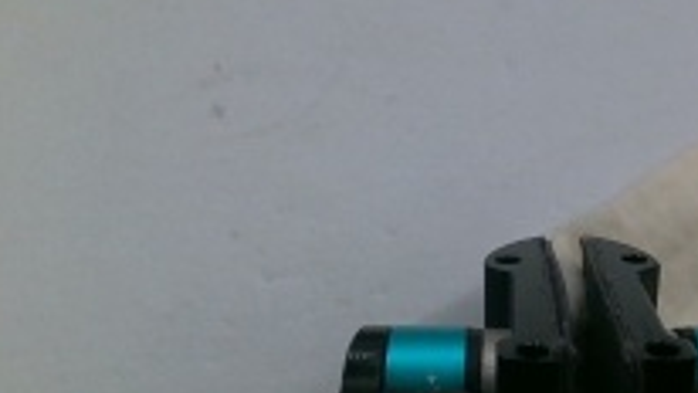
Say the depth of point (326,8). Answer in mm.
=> 167 millimetres.
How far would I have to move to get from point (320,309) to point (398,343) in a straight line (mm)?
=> 41 millimetres.
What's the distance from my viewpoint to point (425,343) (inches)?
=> 3.2 inches.
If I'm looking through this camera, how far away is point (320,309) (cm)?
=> 12.1 centimetres.
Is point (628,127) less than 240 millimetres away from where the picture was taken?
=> Yes.
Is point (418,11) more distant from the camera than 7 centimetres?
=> Yes.
